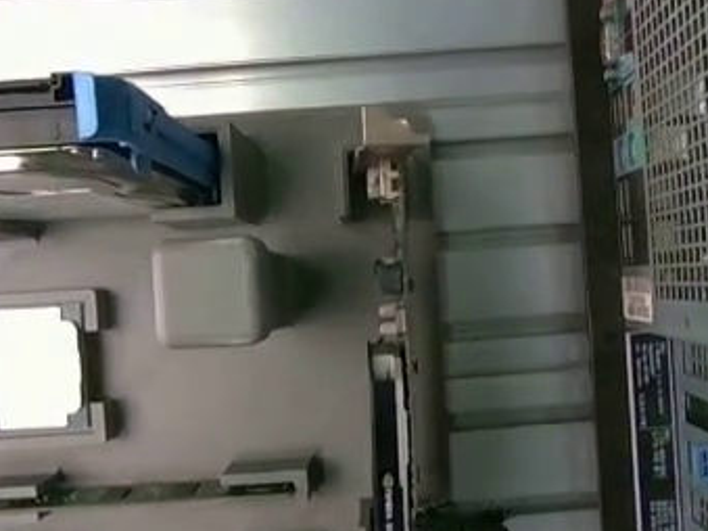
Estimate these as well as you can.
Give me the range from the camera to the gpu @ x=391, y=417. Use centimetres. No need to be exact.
28 cm
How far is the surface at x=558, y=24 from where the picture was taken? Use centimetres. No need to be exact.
36 cm
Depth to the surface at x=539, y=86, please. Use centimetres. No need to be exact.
36 cm
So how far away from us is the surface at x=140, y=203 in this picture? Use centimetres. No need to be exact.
31 cm
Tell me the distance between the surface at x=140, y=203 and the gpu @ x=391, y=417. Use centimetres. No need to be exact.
12 cm
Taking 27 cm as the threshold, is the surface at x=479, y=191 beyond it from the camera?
yes
